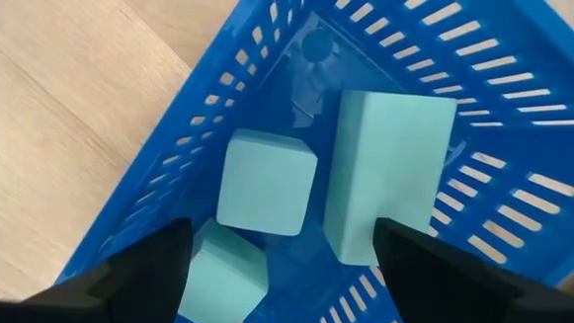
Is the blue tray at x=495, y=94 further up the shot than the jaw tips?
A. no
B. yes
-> B. yes
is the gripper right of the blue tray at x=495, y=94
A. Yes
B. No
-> B. No
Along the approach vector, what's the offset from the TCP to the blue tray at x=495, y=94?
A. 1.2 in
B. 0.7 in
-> B. 0.7 in
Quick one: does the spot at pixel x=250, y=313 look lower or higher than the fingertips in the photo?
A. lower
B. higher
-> A. lower
